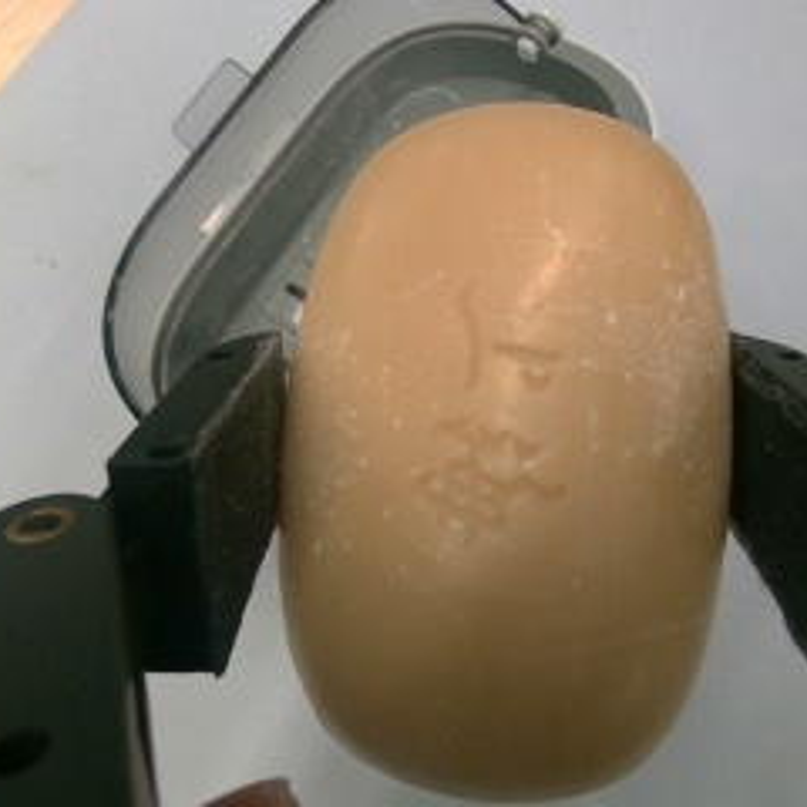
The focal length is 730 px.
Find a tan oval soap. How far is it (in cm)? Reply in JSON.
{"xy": [506, 432], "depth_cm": 7.6}
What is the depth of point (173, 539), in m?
0.07
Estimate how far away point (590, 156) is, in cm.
8.8
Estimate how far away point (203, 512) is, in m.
0.07
